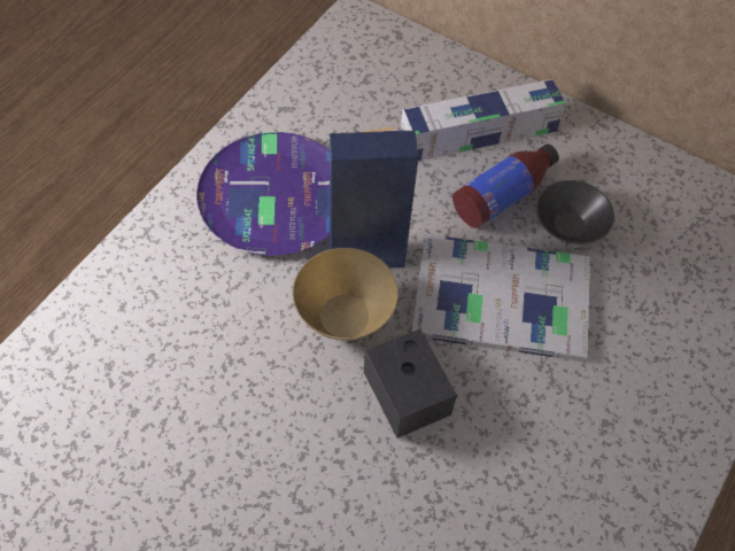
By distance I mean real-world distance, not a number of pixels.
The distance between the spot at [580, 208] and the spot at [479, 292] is 20.1 cm.
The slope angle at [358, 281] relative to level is 58 deg.
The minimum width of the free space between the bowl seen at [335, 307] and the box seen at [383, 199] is 0.8 cm.
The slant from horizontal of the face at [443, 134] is 89 deg.
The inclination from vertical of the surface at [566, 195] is 45 deg.
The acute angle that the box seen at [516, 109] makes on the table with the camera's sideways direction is 16 deg.
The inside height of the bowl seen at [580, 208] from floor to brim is 3.0 cm.
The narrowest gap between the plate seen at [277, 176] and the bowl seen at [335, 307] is 5.9 cm.
